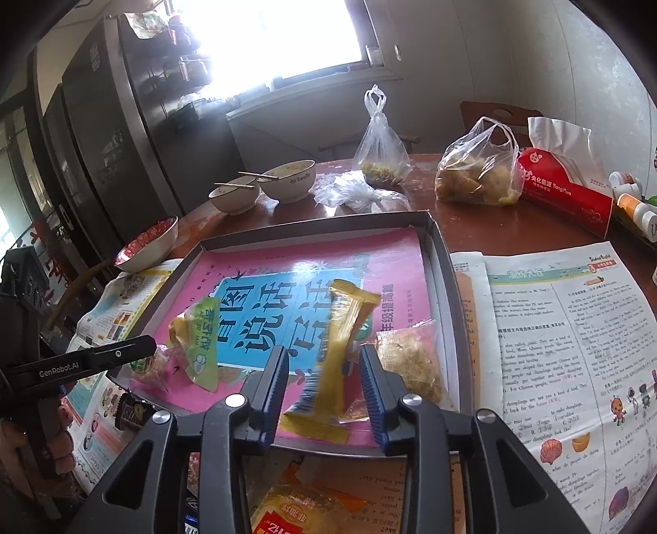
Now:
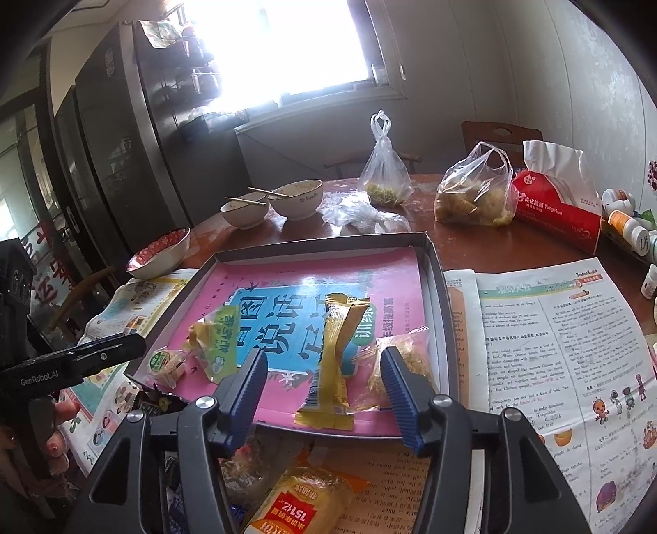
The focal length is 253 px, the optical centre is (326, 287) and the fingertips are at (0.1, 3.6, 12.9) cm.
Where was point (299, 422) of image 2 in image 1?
[288, 430]
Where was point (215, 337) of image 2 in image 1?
[195, 333]
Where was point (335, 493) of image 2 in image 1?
[327, 515]
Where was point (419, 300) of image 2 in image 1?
[423, 286]
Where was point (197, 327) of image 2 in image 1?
[177, 322]
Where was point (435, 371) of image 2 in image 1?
[444, 372]
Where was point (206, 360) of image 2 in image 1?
[187, 359]
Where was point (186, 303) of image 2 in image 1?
[170, 296]
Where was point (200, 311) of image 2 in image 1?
[184, 304]
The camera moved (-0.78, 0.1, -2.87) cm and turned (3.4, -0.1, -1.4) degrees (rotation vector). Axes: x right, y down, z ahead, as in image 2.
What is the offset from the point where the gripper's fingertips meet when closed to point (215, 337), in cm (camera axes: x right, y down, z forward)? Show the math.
Same point in image 1: (195, 333)
Lens distortion: too large to triangulate
Depth ≈ 22.8 cm
Right of the camera ≈ -10.9 cm
Down from the camera ≈ 5.0 cm
From the fingertips = (right, down, depth) − fingertips = (-10.9, 5.0, 22.8) − (0.1, 3.6, 12.9) = (-11.0, 1.4, 9.9) cm
Is that point where the fingertips would close? no
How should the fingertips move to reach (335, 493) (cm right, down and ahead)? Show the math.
Same point in image 1: (327, 515)
Lens distortion: too large to triangulate
Depth ≈ 11.1 cm
Right of the camera ≈ 0.6 cm
Down from the camera ≈ 12.1 cm
From the fingertips = (right, down, depth) − fingertips = (0.6, 12.1, 11.1) − (0.1, 3.6, 12.9) = (0.5, 8.5, -1.8) cm
Is that point where the fingertips would close? no
